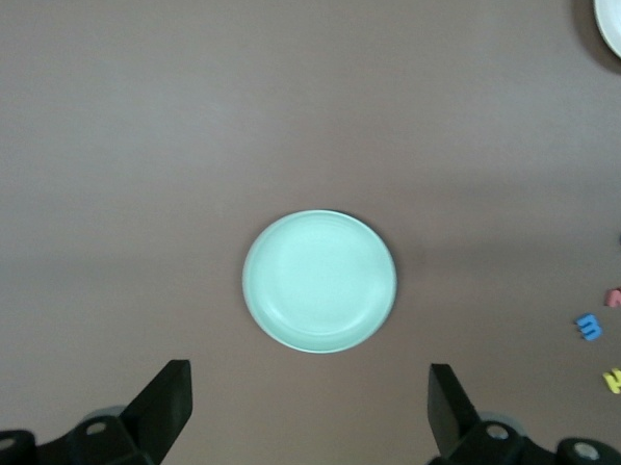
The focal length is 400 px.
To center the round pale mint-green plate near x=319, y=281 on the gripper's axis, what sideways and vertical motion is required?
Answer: 13 millimeters left / 41 millimeters down
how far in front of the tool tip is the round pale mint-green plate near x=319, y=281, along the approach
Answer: 391 millimeters
